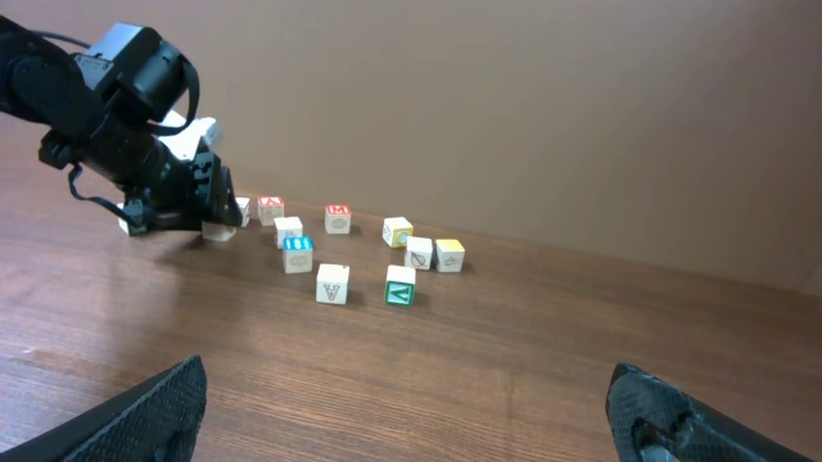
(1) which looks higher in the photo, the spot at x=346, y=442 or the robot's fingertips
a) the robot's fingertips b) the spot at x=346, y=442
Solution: a)
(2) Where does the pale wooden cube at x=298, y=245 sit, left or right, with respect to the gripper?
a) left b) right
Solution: a)
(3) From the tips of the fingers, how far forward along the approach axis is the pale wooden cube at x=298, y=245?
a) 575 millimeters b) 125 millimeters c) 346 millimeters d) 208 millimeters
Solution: c)
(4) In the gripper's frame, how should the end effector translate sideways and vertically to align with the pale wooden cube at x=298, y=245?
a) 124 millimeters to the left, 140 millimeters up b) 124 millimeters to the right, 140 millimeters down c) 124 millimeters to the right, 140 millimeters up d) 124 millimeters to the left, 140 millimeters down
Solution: d)
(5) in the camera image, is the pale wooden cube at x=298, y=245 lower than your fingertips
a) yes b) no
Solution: b)
